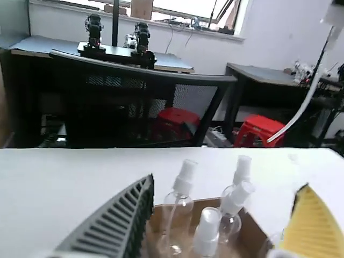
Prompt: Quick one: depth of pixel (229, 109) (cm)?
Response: Roughly 221.2 cm from the viewpoint.

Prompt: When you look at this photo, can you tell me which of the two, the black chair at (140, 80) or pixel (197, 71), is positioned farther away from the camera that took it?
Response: Farther: pixel (197, 71)

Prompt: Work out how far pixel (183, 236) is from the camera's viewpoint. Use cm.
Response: It's roughly 33.9 cm from the lens.

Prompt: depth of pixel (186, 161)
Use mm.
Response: Approximately 306 mm.

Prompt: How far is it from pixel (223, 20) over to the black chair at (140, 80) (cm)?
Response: My estimate is 183.6 cm.

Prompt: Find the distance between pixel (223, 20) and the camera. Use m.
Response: 2.136 m or so.

